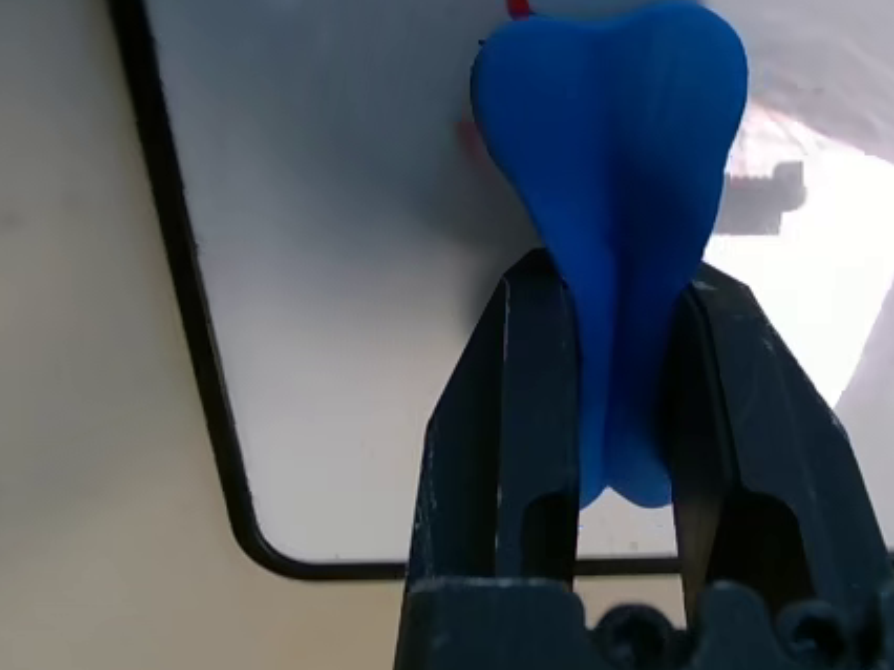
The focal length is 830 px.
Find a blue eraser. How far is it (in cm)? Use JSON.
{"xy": [607, 118], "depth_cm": 10.3}
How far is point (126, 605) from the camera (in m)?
0.152
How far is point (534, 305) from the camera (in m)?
0.102
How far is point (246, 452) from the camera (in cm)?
14.6
